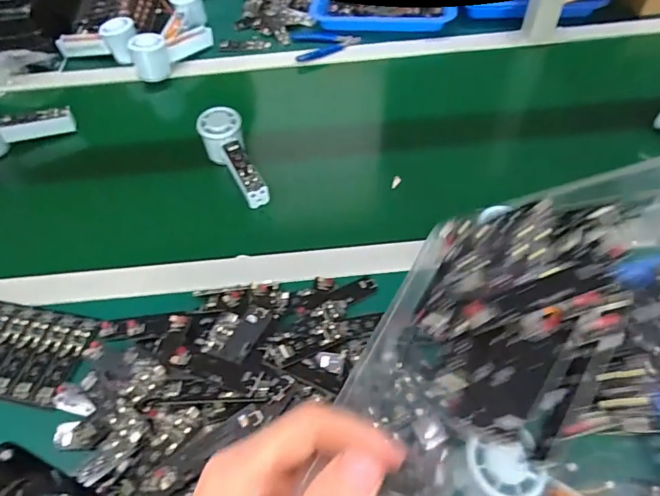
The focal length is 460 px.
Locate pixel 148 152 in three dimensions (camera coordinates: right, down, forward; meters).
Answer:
(-0.324, -0.171, 0.823)

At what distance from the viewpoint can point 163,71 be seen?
0.793 metres

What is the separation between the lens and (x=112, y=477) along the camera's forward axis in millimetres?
388

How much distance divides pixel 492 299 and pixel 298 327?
20.2 cm

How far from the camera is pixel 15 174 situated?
2.434ft

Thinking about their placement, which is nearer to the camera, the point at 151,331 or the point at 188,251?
the point at 151,331

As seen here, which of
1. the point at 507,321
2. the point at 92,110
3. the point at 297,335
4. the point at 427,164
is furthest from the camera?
the point at 427,164

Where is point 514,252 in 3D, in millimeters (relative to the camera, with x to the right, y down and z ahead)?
(130, 3, 324)

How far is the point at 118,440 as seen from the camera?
401 millimetres

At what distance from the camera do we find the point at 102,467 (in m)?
0.395

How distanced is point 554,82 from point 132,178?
1039 millimetres

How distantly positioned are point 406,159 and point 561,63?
0.487 meters

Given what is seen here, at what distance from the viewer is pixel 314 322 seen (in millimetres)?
460

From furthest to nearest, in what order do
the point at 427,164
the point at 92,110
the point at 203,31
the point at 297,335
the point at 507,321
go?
the point at 427,164 → the point at 92,110 → the point at 203,31 → the point at 297,335 → the point at 507,321

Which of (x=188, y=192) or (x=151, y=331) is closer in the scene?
(x=151, y=331)

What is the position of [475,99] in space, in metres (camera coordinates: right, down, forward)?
(0.296, -0.300, 0.934)

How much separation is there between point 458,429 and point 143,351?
33.8 centimetres

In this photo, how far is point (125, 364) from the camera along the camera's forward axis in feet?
1.500

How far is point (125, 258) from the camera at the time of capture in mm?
905

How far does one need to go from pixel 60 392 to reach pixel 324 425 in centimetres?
36.4

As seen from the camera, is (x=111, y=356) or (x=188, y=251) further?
(x=188, y=251)

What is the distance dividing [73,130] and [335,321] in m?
0.547

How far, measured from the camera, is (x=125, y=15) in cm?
82.6
